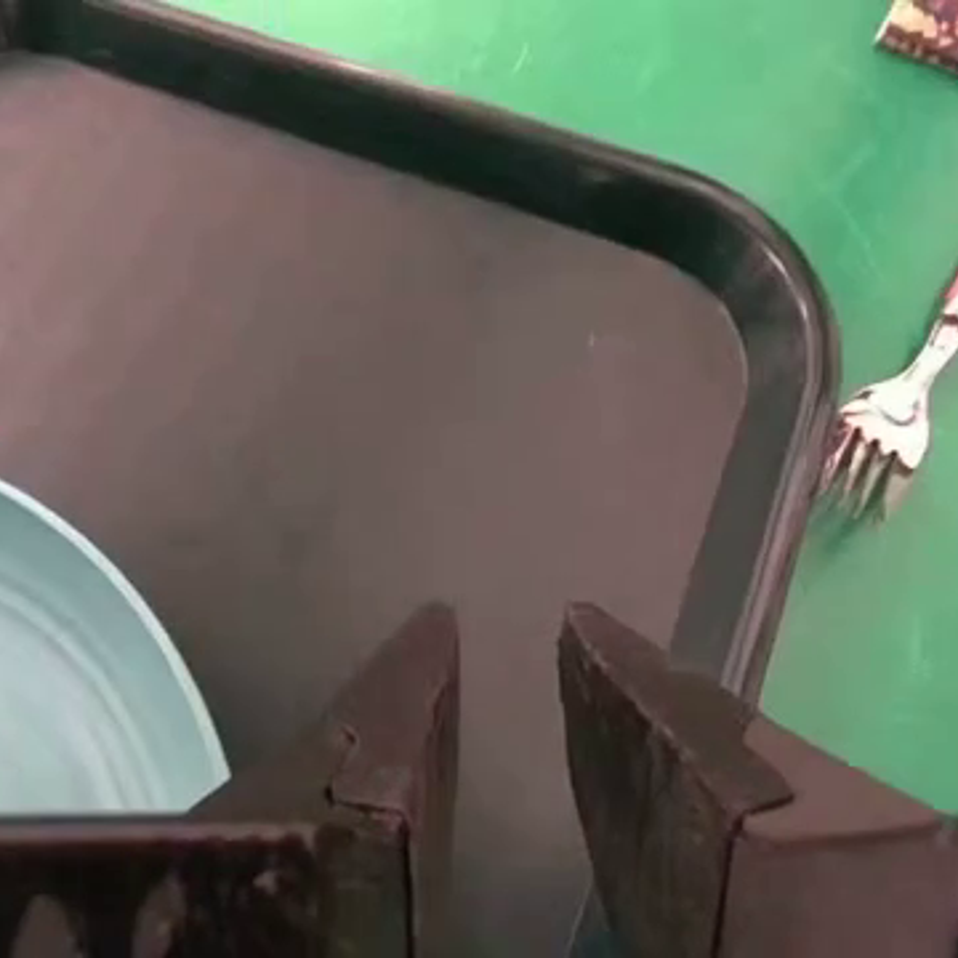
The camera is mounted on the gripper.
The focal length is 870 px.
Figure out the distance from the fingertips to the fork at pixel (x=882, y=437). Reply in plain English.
The fork sits 19.7cm from the gripper's fingertips.

